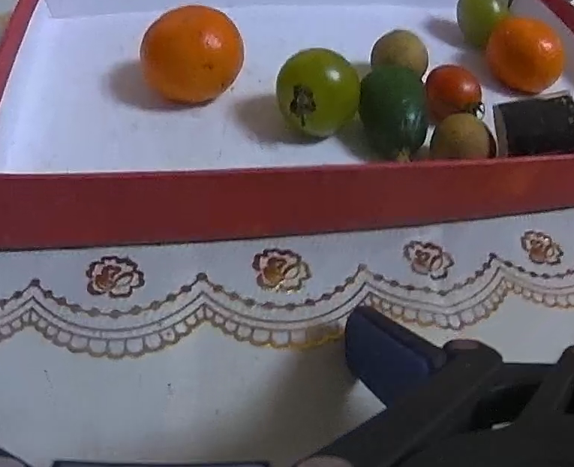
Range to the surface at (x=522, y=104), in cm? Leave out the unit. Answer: 20.1
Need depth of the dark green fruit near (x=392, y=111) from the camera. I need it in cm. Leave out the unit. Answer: 21.3
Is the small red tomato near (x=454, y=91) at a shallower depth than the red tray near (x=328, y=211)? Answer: No
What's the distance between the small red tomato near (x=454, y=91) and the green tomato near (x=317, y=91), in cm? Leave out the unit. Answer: 6.9
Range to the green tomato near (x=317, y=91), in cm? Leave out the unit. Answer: 20.5
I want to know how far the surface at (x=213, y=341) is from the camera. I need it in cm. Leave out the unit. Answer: 15.8
